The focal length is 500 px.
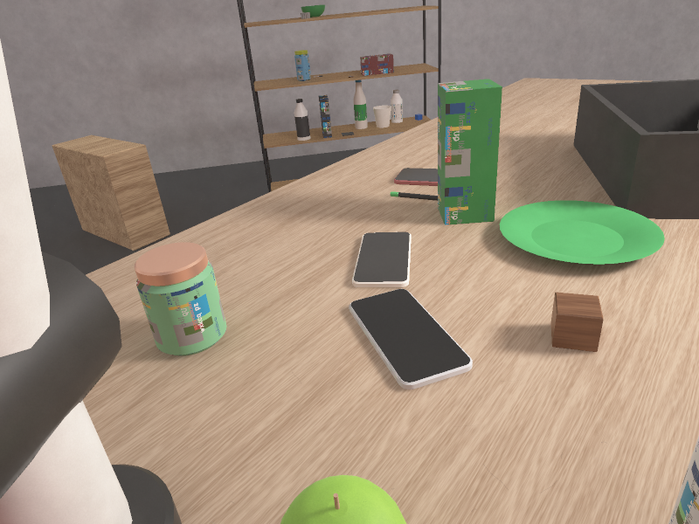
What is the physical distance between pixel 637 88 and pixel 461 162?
0.509m

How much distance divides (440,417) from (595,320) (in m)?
0.170

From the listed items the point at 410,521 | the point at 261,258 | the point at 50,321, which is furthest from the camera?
the point at 261,258

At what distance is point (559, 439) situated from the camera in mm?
384

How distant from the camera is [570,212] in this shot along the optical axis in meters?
0.723

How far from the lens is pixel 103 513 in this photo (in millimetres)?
281

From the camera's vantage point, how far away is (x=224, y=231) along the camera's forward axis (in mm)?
789

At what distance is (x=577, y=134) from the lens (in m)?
1.009

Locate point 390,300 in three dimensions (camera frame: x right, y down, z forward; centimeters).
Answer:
(4.5, 4.4, 56.0)

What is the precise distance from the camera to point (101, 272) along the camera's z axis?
0.698 meters

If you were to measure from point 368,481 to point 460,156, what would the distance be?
50.6 cm

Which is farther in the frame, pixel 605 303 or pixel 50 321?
pixel 605 303

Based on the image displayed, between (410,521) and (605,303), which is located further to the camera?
(605,303)

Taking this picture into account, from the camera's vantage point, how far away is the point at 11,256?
20.1 cm

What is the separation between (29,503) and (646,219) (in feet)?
2.351

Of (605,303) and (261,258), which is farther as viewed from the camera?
(261,258)

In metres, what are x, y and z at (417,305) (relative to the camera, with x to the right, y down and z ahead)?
(0.074, 0.047, 0.548)

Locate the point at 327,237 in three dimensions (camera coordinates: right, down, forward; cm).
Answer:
(-3.3, -3.5, 73.8)

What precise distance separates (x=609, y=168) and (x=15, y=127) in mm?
808

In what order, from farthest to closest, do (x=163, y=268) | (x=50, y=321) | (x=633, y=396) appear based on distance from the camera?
(x=163, y=268)
(x=633, y=396)
(x=50, y=321)

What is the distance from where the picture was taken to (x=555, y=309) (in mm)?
476

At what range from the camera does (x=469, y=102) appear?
2.165ft

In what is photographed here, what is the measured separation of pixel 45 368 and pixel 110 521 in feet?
0.383
